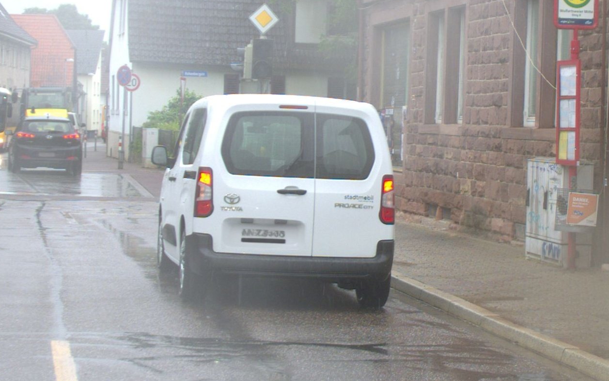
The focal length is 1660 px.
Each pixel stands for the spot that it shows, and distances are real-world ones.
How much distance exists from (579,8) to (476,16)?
21.5ft

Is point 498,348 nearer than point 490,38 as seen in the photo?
Yes

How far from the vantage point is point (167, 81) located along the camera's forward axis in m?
54.6

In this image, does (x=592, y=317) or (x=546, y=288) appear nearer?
(x=592, y=317)

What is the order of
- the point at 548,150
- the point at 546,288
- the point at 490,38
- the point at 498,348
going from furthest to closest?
the point at 490,38 > the point at 548,150 > the point at 546,288 > the point at 498,348

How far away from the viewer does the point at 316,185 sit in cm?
1355

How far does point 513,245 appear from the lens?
20.3 m

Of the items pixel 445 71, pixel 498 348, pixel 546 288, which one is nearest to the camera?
pixel 498 348

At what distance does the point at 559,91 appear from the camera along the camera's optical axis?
19.2 metres

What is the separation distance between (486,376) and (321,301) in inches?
130

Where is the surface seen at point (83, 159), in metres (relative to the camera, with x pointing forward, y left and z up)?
(40.82, 5.43, 0.77)

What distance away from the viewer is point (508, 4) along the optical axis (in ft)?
69.2

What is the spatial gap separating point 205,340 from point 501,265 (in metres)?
5.31

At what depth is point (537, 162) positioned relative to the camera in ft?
64.5

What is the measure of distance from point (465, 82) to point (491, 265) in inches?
234

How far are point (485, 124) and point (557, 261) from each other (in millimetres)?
4573

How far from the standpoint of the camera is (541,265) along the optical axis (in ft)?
58.1

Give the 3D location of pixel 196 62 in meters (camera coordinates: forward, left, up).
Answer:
(54.33, 3.53, 4.15)

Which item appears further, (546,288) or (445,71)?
(445,71)

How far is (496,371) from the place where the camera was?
1070cm

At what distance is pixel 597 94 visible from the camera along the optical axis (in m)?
17.8

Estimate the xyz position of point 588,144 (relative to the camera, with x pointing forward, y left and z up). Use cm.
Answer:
(1675, -287, 47)

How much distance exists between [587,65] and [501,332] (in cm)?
455
